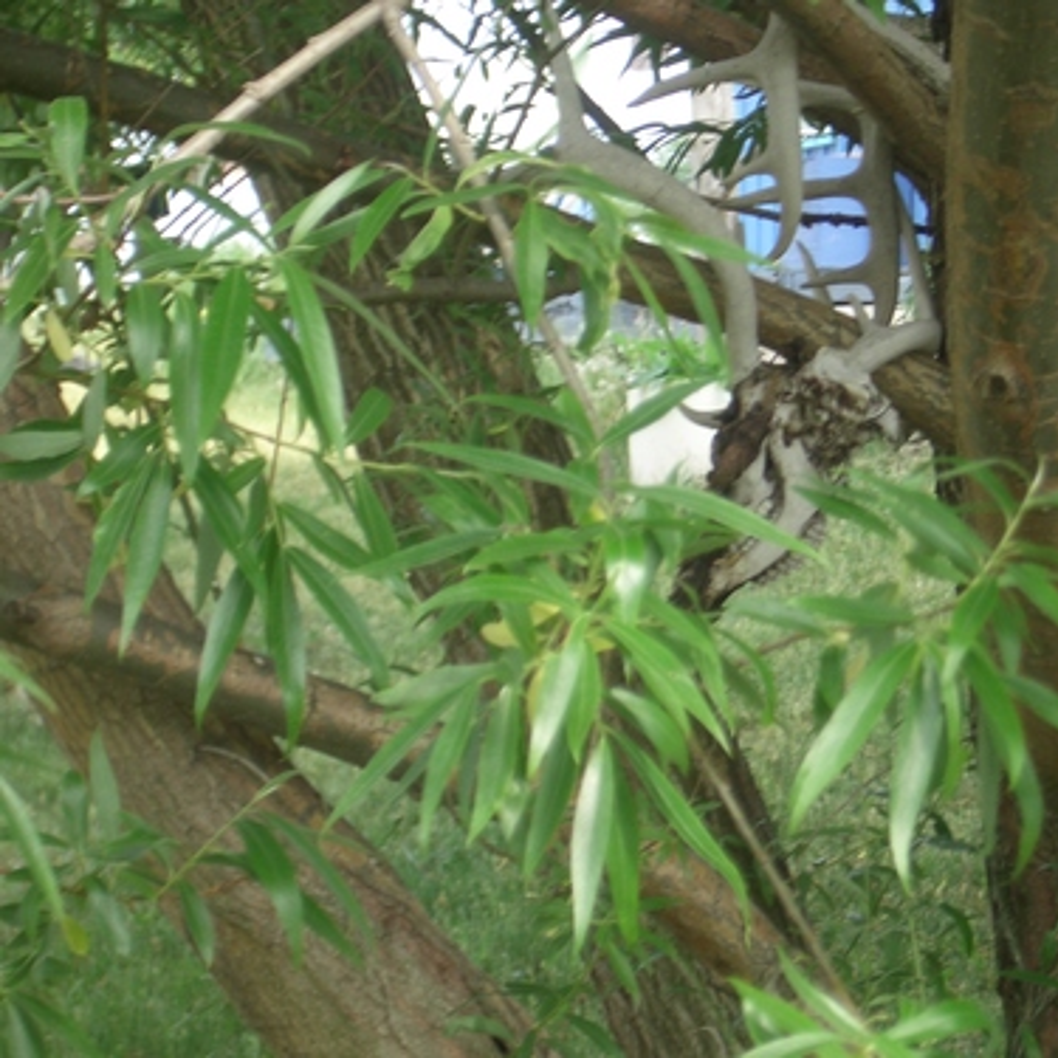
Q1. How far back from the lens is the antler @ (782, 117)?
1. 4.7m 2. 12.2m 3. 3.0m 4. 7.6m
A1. 3. 3.0m

